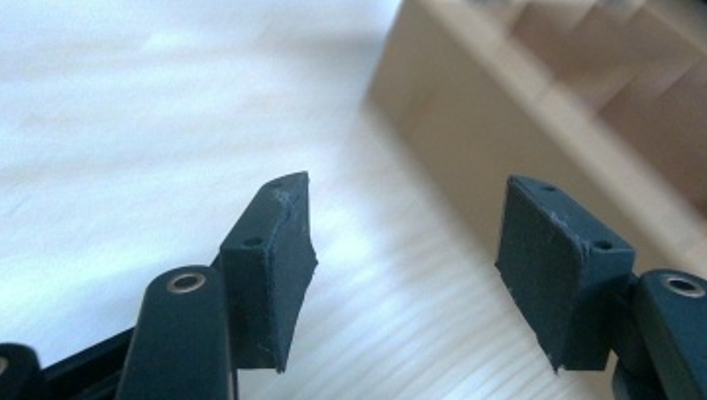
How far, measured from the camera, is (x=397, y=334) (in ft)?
0.573

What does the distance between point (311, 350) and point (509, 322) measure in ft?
0.307

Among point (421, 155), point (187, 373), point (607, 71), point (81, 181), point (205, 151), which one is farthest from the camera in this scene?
point (607, 71)

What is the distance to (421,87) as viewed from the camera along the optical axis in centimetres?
22.0

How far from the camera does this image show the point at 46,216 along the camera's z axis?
163 mm

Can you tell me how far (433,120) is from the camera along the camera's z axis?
21.9cm

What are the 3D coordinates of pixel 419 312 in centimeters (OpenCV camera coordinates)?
(2.9, 4.9, 18.3)

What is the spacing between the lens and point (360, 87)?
0.890 ft

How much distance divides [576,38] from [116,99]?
1.021ft

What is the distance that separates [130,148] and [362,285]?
12.0 cm

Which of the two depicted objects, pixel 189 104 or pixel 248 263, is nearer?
pixel 248 263

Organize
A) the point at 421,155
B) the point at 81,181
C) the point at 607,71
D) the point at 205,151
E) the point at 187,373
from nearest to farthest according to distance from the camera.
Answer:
1. the point at 187,373
2. the point at 81,181
3. the point at 205,151
4. the point at 421,155
5. the point at 607,71

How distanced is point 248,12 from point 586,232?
0.898ft

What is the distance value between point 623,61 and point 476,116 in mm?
191

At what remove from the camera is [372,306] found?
7.03 inches

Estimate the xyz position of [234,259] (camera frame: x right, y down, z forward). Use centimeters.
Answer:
(-2.0, 1.0, 7.4)

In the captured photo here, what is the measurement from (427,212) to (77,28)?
0.211m

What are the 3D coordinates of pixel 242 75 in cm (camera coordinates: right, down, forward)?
(-6.3, -7.2, 24.6)

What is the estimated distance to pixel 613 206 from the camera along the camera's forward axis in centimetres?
15.2

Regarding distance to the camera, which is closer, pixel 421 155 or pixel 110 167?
pixel 110 167

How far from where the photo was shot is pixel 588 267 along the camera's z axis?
0.236ft

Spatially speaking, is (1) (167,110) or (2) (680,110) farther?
(2) (680,110)

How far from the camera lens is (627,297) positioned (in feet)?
0.236
